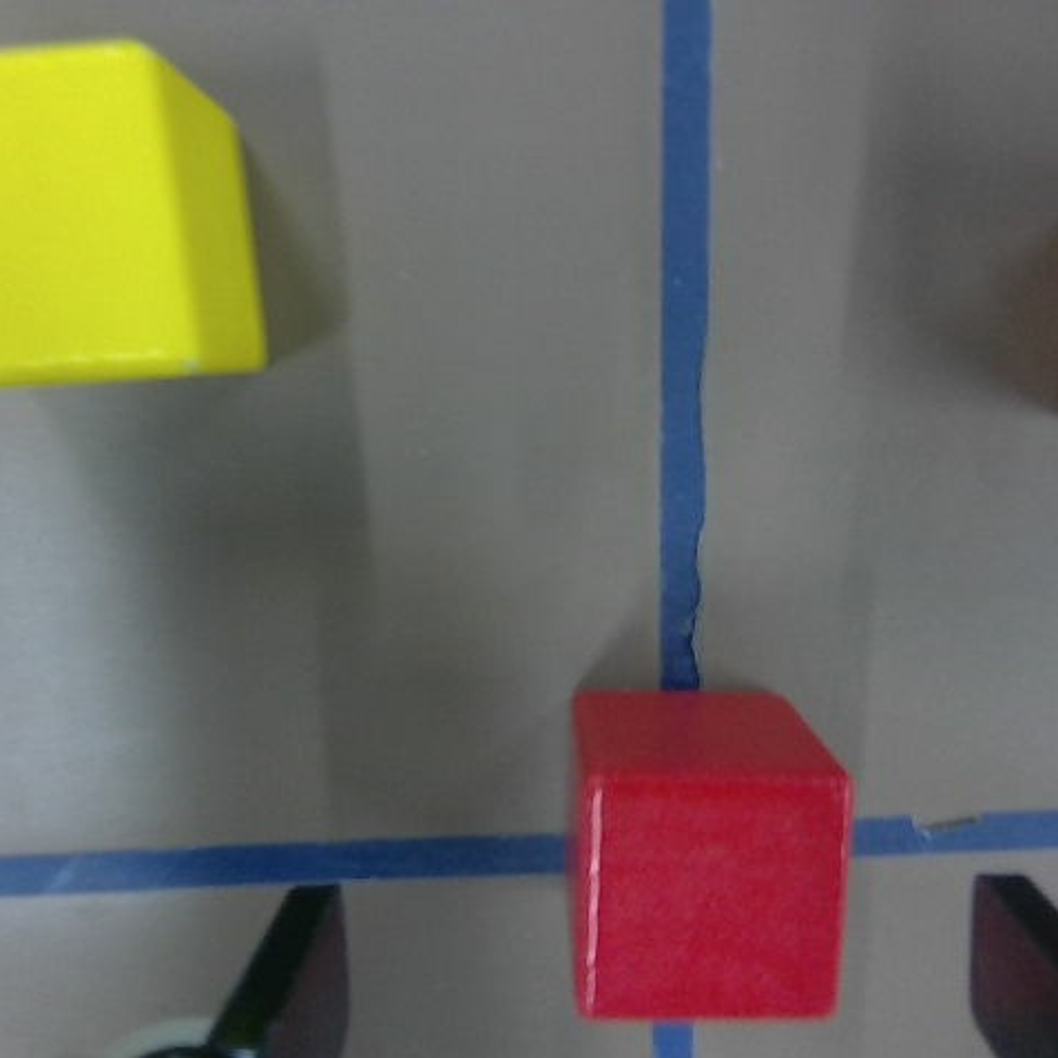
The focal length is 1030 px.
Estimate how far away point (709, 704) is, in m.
0.219
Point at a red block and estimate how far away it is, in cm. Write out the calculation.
Location: (713, 802)
Endpoints: (712, 693), (712, 1017)
Size in pixels = 1017 - 693 = 324 px
Physical size ~ 6.3 cm
Depth = focal length * physical size / size in pixels = 1030 * 6.3 / 324 = 20.0 cm
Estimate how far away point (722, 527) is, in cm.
22.3
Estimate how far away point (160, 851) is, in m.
0.227
